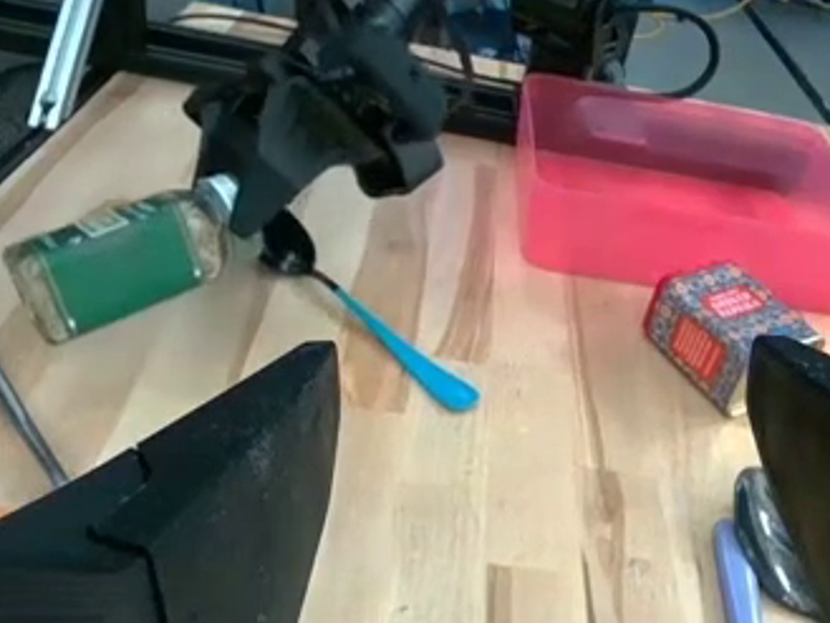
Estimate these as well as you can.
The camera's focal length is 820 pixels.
Someone who gets it right says the green-lidded spice jar is on which side of the gripper in the camera view, left or right?
left
Should a hand pushing the green-lidded spice jar toward the gripper rest on its left side, camera's view?
yes
